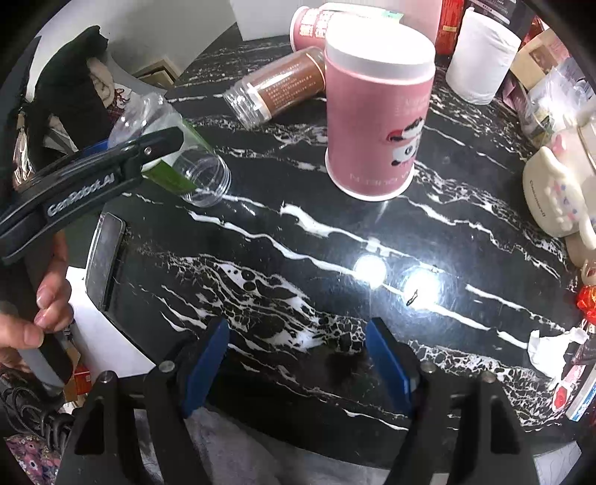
The estimated depth of the black marble table at (x=298, y=261) from the camera is 203 mm.
Along the camera's viewing axis, the cup at (x=175, y=164) is 150 mm out.
Out of point (x=456, y=366) and the phone at (x=104, y=257), closest to the camera is point (x=456, y=366).
Measured from the camera, point (x=299, y=260) is 203 mm away.
The picture puts point (x=386, y=124) at a depth of 107 mm.
The actual distance between the cup at (x=175, y=164) and the black marble table at (x=298, y=261) is close to 133 mm.
Along the camera's viewing axis, point (x=428, y=238) is 181 mm out.
